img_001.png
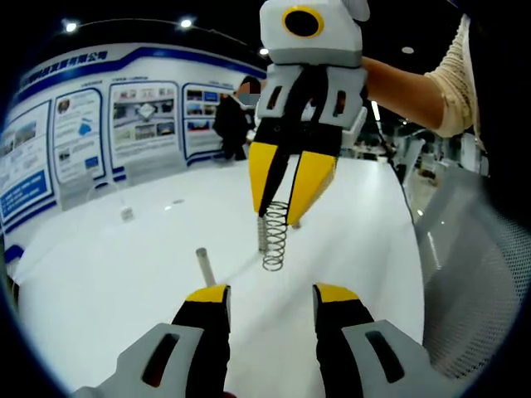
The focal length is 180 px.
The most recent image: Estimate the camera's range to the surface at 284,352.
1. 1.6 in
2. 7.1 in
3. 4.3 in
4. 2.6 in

3

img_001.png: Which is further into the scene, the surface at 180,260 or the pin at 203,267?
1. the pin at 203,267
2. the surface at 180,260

2

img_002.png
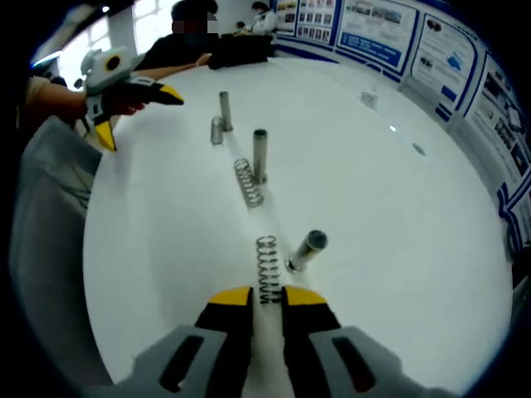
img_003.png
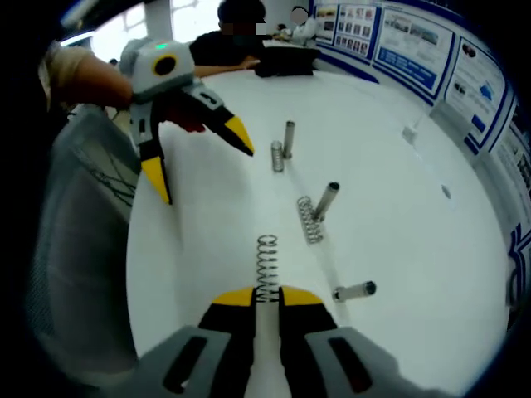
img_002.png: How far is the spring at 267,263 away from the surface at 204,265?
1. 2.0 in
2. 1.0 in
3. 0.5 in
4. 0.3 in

1

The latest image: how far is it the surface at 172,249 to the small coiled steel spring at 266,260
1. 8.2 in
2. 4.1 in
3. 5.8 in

2

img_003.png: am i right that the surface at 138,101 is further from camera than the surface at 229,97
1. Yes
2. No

2

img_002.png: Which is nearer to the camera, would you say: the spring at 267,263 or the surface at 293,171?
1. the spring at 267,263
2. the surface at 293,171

1

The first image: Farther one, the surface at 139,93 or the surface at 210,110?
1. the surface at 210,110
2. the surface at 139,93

1

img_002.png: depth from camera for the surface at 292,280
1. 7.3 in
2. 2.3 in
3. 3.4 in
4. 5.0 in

4

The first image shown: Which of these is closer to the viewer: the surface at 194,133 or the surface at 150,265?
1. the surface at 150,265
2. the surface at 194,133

1

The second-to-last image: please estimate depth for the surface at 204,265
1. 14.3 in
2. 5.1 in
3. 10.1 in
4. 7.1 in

2

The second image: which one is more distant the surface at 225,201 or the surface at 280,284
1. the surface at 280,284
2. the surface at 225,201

2

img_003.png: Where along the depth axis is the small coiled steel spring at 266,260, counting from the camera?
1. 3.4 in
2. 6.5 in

2

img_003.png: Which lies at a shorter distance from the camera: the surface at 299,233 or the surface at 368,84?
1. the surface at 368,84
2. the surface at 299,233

2

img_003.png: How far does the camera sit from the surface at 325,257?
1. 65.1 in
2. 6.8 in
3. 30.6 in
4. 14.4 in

2

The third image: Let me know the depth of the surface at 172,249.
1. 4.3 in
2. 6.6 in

2

